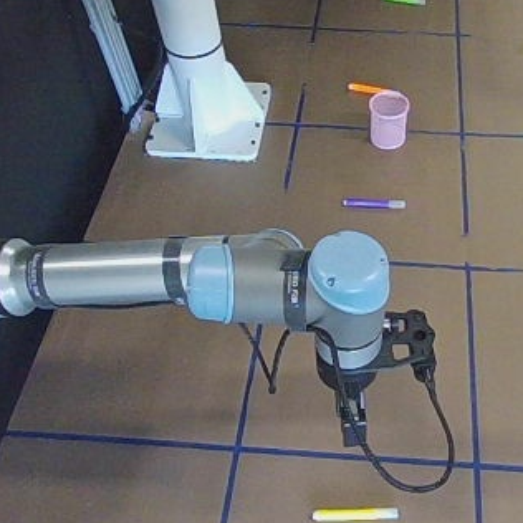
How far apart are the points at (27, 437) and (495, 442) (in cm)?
79.0
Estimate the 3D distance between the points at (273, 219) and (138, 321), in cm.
35.1
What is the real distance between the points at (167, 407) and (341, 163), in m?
0.67
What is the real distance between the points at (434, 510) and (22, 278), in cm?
68.0
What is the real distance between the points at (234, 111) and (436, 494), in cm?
96.7
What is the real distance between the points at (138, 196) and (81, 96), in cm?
29.2
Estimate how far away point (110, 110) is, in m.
1.56
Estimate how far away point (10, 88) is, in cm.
111.0
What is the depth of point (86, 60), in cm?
140.1
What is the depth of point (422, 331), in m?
0.70
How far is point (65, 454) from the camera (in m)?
1.02
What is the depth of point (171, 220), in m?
1.31
